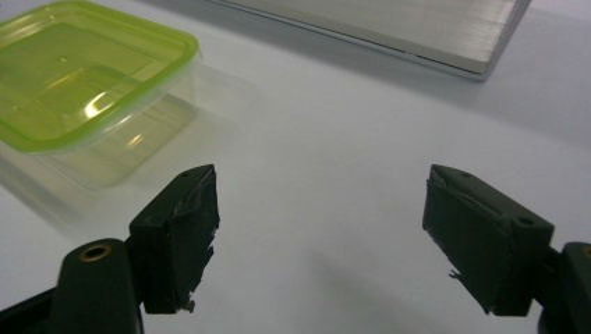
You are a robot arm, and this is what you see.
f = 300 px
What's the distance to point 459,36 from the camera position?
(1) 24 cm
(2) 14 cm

(1)

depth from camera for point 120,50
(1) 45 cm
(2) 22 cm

(2)

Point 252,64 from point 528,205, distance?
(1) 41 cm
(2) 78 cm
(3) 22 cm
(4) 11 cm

(3)

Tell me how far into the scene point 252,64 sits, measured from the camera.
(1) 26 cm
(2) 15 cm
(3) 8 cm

(1)

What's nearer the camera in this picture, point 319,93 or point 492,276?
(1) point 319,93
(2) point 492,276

(2)

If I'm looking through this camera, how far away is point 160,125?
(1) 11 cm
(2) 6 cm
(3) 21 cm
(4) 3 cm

(3)

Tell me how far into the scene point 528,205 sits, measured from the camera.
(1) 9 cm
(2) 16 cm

(2)

